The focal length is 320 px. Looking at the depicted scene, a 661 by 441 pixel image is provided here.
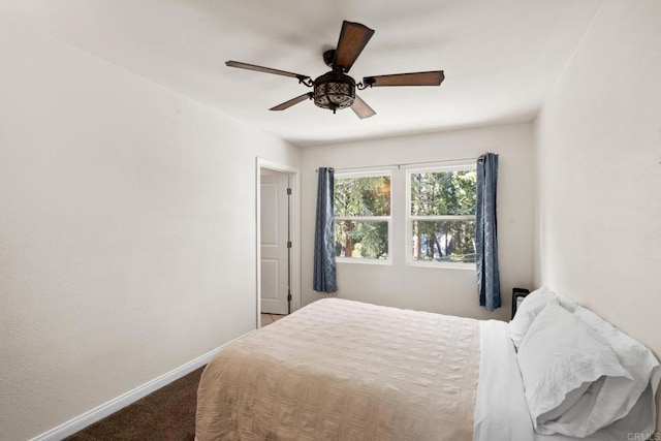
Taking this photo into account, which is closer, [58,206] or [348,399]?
[348,399]

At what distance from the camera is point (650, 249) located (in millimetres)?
1184

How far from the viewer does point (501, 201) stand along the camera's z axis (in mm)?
3557

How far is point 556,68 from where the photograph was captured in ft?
7.36

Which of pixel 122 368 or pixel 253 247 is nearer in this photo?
pixel 122 368

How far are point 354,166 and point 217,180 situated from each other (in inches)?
73.3

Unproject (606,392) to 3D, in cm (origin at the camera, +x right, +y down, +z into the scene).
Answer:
(101, 63, 115)

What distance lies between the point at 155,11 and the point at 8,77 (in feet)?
3.00

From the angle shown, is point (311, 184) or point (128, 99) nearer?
point (128, 99)

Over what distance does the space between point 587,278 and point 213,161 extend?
3.08 meters

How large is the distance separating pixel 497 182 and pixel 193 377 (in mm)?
3646

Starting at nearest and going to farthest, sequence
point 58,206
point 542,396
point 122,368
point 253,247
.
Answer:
1. point 542,396
2. point 58,206
3. point 122,368
4. point 253,247

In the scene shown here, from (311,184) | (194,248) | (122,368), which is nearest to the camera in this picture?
(122,368)

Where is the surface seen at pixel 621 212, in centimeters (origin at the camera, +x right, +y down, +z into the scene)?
(130, -4, 141)

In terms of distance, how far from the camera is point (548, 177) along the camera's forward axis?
2.71 meters

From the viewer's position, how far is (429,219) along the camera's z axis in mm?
3945

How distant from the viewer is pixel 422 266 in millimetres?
3898

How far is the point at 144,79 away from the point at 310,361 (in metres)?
2.39

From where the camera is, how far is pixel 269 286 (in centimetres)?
467

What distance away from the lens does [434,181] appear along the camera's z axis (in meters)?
3.95

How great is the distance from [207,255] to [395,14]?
2.52 meters

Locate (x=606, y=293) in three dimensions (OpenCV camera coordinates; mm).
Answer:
(1367, 363, 1560)

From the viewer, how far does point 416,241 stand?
13.2ft
